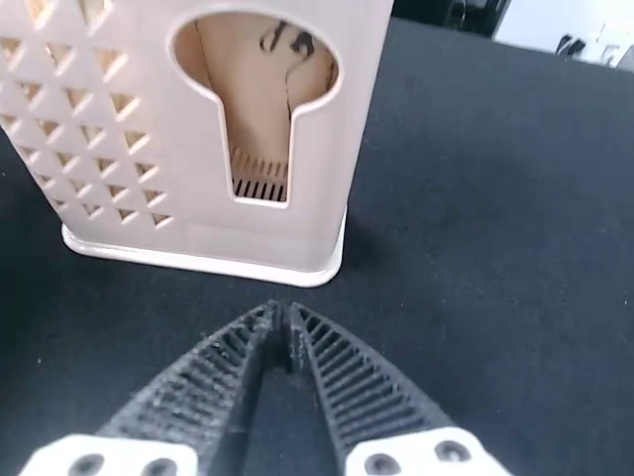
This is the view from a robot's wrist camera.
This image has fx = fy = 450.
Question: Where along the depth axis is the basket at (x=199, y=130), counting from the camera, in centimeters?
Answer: about 14.8 cm

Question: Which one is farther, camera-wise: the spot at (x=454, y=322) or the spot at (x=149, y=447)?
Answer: the spot at (x=454, y=322)

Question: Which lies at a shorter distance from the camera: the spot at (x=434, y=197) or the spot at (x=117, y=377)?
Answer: the spot at (x=117, y=377)

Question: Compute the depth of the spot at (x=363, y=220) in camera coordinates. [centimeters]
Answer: about 23.9 cm

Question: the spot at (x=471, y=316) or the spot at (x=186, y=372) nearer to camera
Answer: the spot at (x=186, y=372)

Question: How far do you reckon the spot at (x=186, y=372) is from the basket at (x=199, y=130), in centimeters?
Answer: about 8.2 cm

